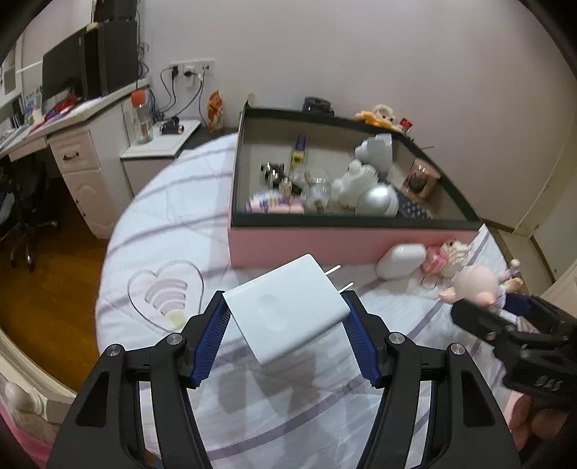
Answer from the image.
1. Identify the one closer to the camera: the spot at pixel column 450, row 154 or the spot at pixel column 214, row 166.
the spot at pixel column 214, row 166
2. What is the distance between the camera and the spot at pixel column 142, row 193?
22.4 centimeters
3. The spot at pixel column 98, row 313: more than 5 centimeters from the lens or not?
yes
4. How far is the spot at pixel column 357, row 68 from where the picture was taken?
82.4 centimeters
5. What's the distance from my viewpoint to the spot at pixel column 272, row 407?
10.9 centimeters
